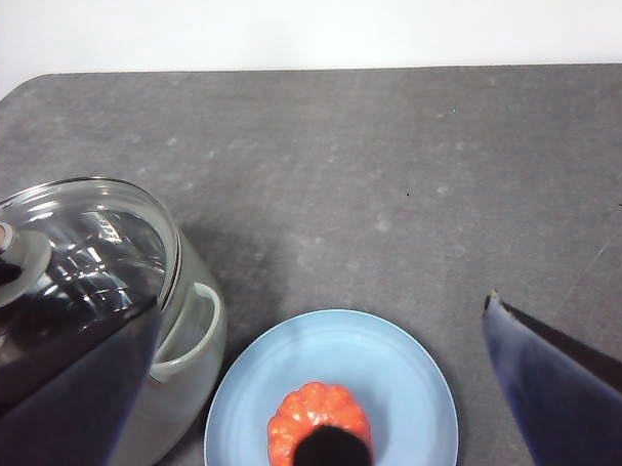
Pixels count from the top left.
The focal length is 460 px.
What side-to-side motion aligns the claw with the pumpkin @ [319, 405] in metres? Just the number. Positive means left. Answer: 0.003
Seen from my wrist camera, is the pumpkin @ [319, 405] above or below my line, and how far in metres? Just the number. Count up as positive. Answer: -0.182
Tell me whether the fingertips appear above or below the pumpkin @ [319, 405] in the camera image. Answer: above
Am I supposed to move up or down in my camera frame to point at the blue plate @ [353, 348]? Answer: down
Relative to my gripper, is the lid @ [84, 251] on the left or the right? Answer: left
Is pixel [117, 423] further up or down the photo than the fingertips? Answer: down
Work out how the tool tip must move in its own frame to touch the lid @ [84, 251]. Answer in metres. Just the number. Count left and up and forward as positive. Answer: 0.230, -0.119, 0.292
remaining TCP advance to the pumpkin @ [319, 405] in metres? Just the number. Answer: 0.156
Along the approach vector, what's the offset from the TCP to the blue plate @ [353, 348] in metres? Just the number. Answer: 0.238
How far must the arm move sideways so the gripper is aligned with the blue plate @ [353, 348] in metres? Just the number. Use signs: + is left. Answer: -0.028
